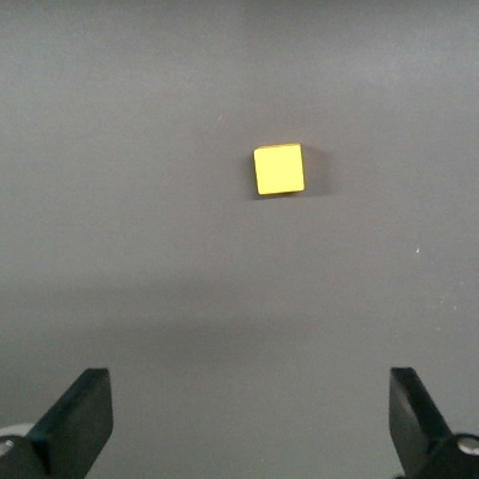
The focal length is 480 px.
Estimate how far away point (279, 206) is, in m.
0.57
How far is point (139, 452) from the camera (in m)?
0.64
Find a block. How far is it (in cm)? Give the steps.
Pixel: (278, 162)
Opposite edges: (277, 145), (281, 192)
Apparent size = √((281 − 277)² + (192 − 145)²) = 47 px
Real size ≈ 5.1 cm
Depth = focal length × real size / apparent size = 480 × 5.1 / 47 = 52.1 cm
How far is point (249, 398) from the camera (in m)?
0.62
